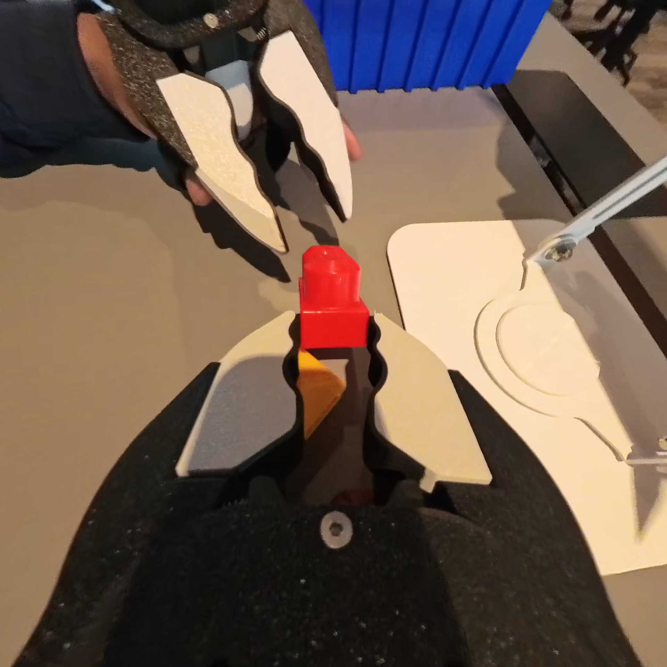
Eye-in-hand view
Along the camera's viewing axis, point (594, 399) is 7 inches out.
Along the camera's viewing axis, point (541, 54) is 15 inches out.
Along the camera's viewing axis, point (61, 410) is 6 inches out.
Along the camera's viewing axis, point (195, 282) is 8 inches out.
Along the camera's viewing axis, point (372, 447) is 3 inches out.
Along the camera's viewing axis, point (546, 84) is 13 inches out.
